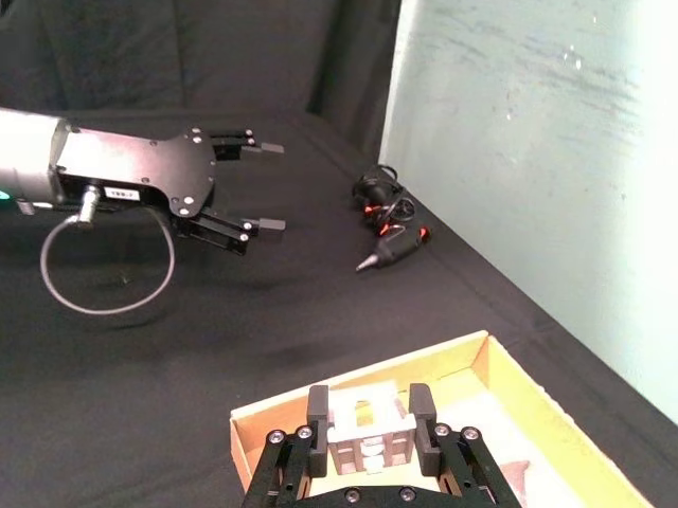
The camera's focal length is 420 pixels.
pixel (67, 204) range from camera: 285 mm.
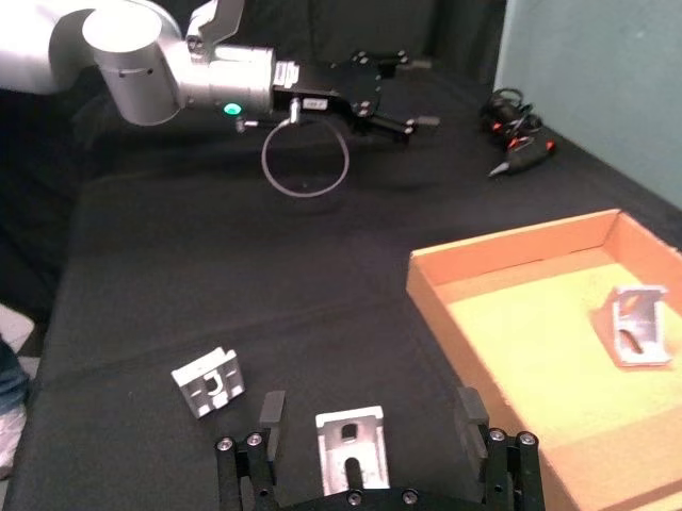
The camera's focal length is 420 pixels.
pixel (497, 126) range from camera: 518 mm.
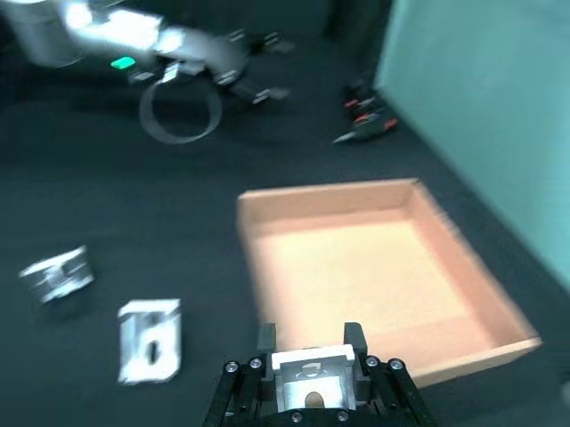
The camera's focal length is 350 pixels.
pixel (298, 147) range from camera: 493 mm.
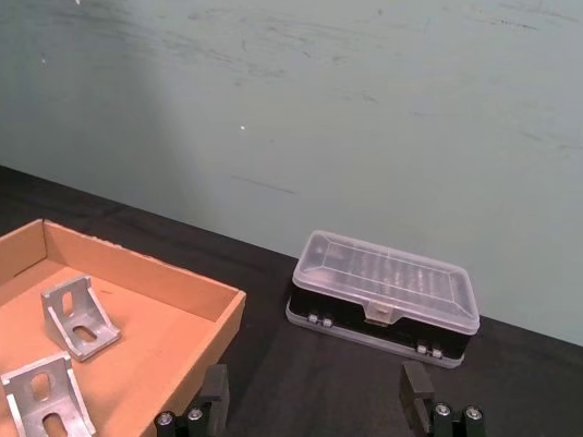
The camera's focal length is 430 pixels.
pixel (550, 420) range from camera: 335 mm.
